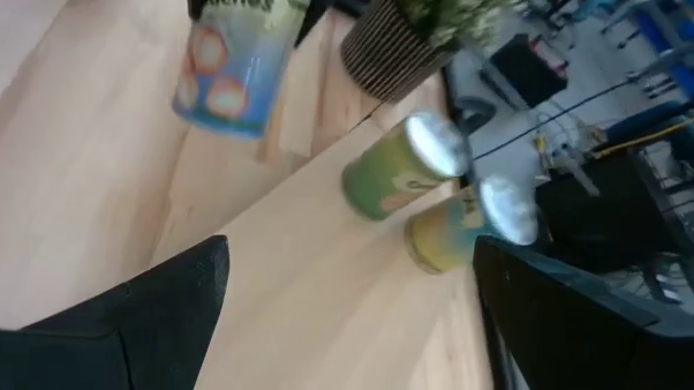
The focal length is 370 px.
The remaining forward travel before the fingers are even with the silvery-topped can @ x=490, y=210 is 18.8 cm.
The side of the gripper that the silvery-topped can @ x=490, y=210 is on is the right.
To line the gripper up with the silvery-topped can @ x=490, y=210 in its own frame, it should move 13.0 cm right and 7.4 cm down.
